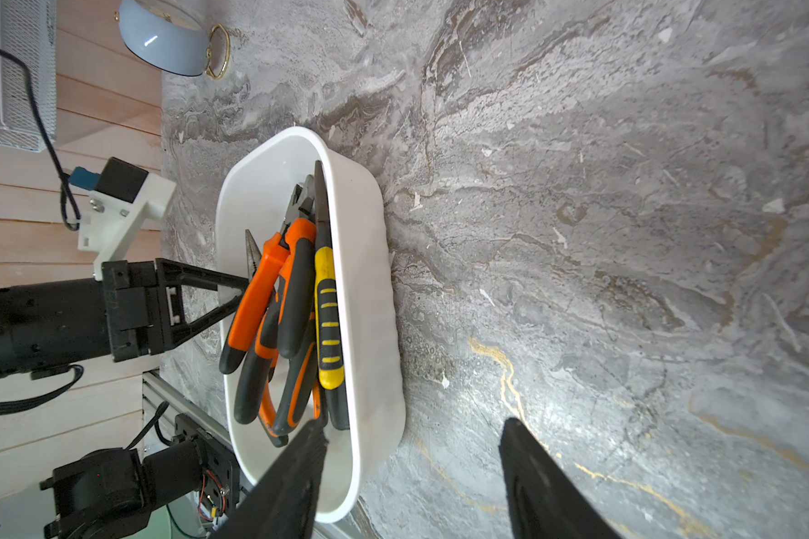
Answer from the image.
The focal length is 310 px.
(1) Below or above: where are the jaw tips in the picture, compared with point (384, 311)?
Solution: The jaw tips appear below point (384, 311) in the picture.
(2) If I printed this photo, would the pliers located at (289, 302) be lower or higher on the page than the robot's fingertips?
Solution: The pliers located at (289, 302) is higher in the photo.
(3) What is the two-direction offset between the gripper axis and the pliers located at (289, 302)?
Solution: You'd move 84 millimetres left and 22 millimetres down.
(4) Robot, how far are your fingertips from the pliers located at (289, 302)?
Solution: About 135 millimetres from the pliers located at (289, 302).
